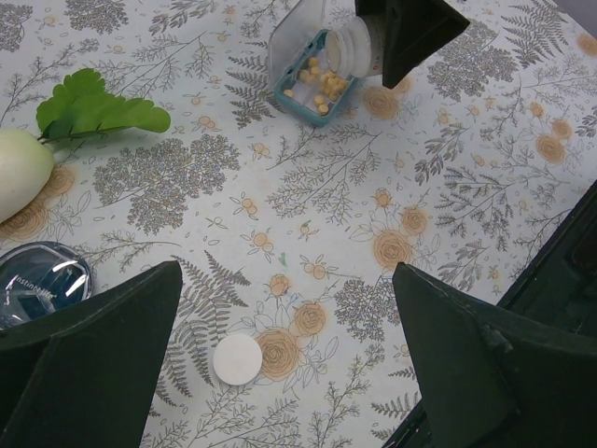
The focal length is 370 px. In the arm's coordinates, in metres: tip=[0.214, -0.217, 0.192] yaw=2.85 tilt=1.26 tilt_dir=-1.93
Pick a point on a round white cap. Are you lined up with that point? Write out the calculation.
Round white cap: at (237, 355)
Where the gripper would land if it went straight down: (246, 323)
Error right in the image: about -0.006 m
Error up in the image: about -0.025 m
Image right, in the arm's axes = (cos(yaw), sin(yaw)) = (cos(2.85), sin(2.85)) = (-0.958, 0.287)
Image up, in the arm's axes = (-sin(yaw), cos(yaw)) = (-0.287, -0.958)
Move = error right * image right + error up * image up = -0.006 * (-0.958, 0.287) + (-0.025) * (-0.287, -0.958) = (0.013, 0.022) m
Target = tip + move = (0.214, -0.217) + (0.013, 0.022) = (0.227, -0.195) m
Length of the move = sqrt(0.013^2 + 0.022^2) = 0.026 m
Lined up (within 0.02 m)? 0.026 >= 0.02, so no
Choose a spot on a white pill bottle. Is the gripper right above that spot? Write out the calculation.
White pill bottle: at (355, 46)
Where the gripper would land if it went straight down: (246, 323)
Error right in the image: about 0.071 m
Error up in the image: about 0.216 m
Image right, in the arm's axes = (cos(yaw), sin(yaw)) = (cos(2.85), sin(2.85)) = (-0.958, 0.287)
Image up, in the arm's axes = (-sin(yaw), cos(yaw)) = (-0.287, -0.958)
Move = error right * image right + error up * image up = 0.071 * (-0.958, 0.287) + 0.216 * (-0.287, -0.958) = (-0.130, -0.187) m
Target = tip + move = (0.214, -0.217) + (-0.130, -0.187) = (0.084, -0.404) m
Length of the move = sqrt((-0.130)^2 + (-0.187)^2) = 0.228 m
Lined up (within 0.02 m)? 0.228 >= 0.02, so no
